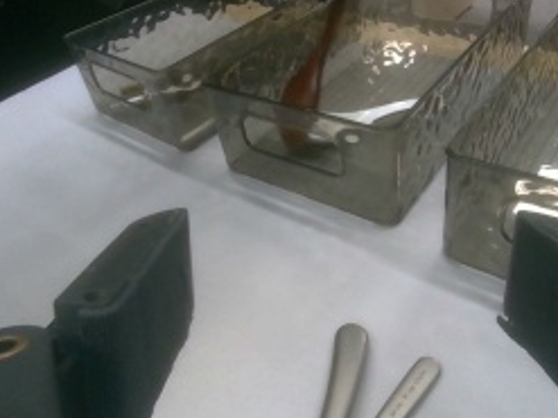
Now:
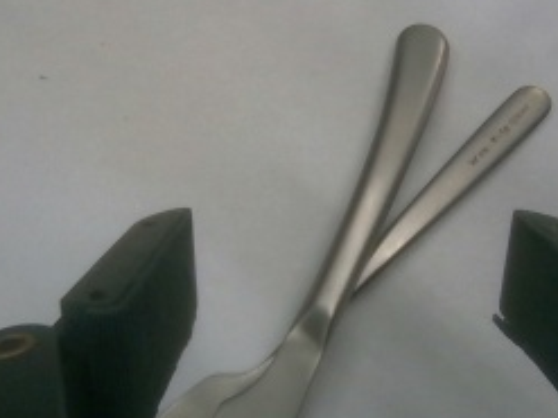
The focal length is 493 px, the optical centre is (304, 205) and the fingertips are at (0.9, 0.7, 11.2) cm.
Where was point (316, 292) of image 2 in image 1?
out of view
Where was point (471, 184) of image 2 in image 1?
out of view
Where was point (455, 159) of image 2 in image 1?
[381, 413]
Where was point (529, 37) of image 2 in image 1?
[421, 323]
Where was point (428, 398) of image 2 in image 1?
out of view
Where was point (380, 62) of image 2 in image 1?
[325, 350]
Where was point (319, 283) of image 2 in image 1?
out of view
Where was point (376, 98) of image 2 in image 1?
[324, 374]
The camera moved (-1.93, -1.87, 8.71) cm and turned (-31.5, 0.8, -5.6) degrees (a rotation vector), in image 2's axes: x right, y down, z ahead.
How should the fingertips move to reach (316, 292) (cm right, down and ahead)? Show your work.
Same point in image 1: out of view, so can't triangulate
Depth ≈ 14.8 cm
Right of the camera = (x − centre x) × depth ÷ focal length = (316 − 304) × 14.8 ÷ 493 = 0.4 cm
Down from the camera = (y − centre y) × depth ÷ focal length = (292 − 205) × 14.8 ÷ 493 = 2.6 cm
From the fingertips = (right, down, depth) − fingertips = (0.4, 2.6, 14.8) − (0.9, 0.7, 11.2) = (-0.5, 1.9, 3.6) cm
Between the fingers? no
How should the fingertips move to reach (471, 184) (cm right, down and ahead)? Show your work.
Same point in image 1: out of view, so can't triangulate
Depth ≈ 15.4 cm
Right of the camera = (x − centre x) × depth ÷ focal length = (471 − 304) × 15.4 ÷ 493 = 5.2 cm
Down from the camera = (y − centre y) × depth ÷ focal length = (184 − 205) × 15.4 ÷ 493 = -0.7 cm
From the fingertips = (right, down, depth) − fingertips = (5.2, -0.7, 15.4) − (0.9, 0.7, 11.2) = (4.3, -1.4, 4.2) cm
Between the fingers? no
